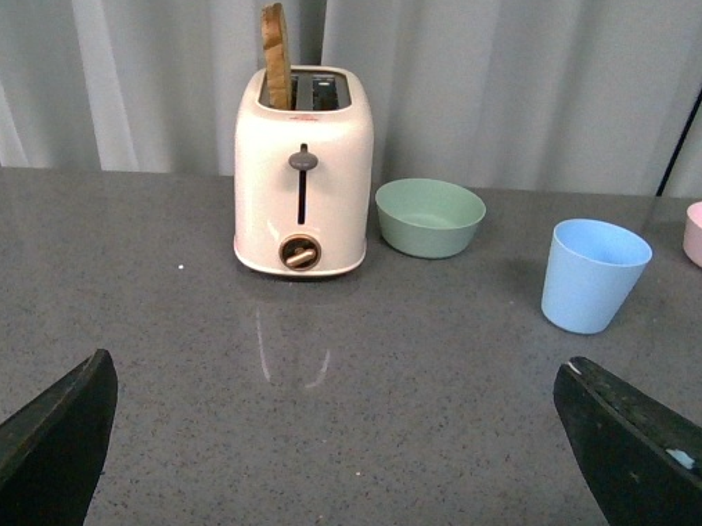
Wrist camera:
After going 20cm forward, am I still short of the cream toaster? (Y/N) Y
